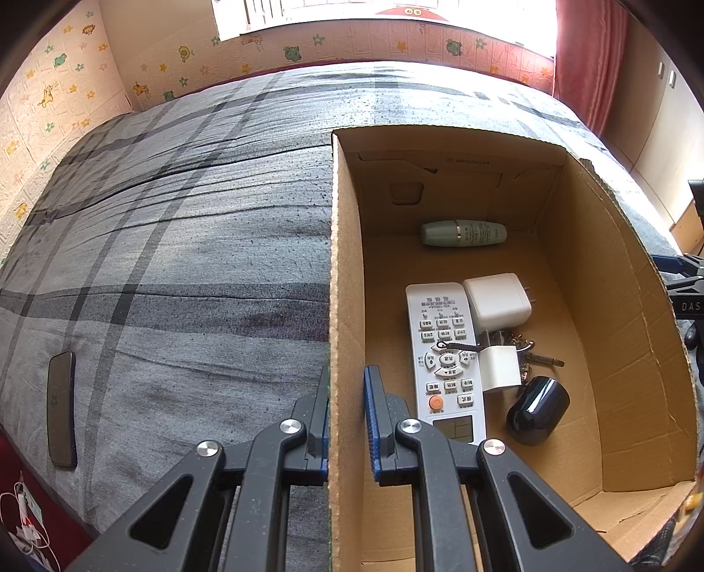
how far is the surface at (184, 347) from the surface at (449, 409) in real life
0.219 meters.
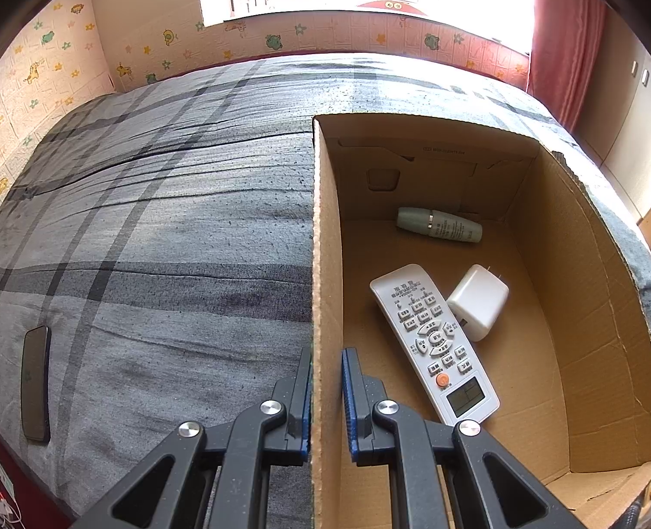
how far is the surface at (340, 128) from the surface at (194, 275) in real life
0.182 meters.
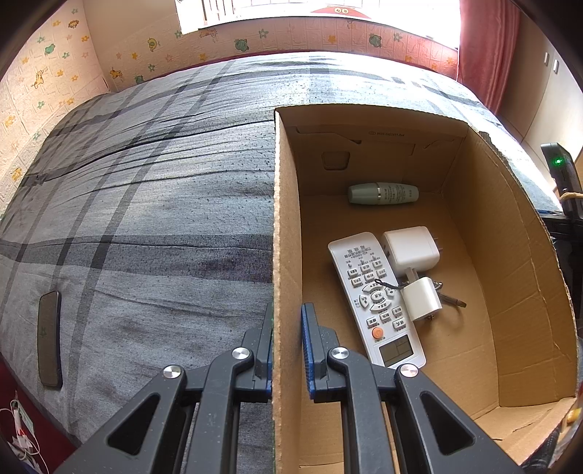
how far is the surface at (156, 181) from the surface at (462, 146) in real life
0.425 meters.
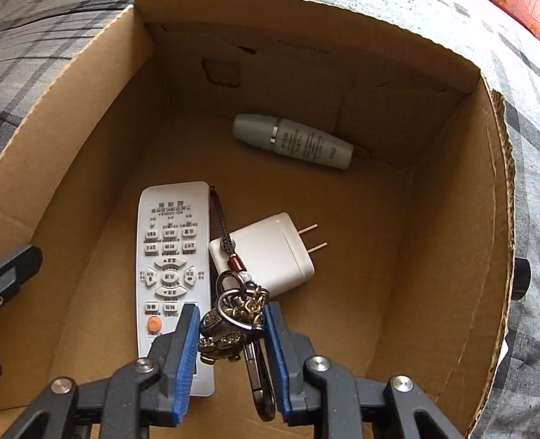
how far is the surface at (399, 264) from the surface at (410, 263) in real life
0.016 meters.
